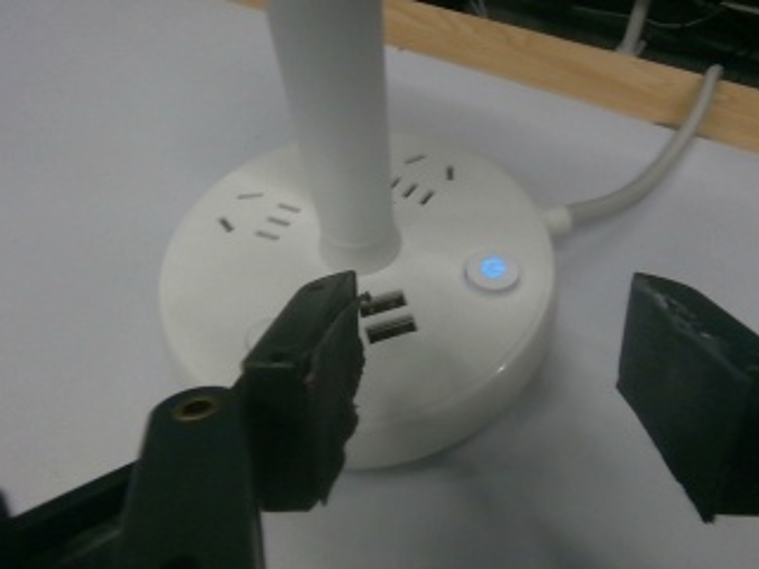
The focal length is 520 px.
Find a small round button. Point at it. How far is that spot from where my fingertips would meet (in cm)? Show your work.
Where the fingertips would meet: pixel (481, 314), depth ~ 11.2 cm
Small round button: pixel (492, 266), depth ~ 14.8 cm
Ahead = object depth - fingertip depth = 14.8 - 11.2 = 3.6 cm
Right of the fingertips ~ 0.6 cm
Down from the fingertips ~ -1.1 cm
Straight-line distance = sqrt(ahead**2 + right**2 + down**2) = sqrt(3.6**2 + 0.6**2 + (-1.1)**2) = 3.8 cm
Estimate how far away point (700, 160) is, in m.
0.231
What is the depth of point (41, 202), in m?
0.203
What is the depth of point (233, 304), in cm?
13.9
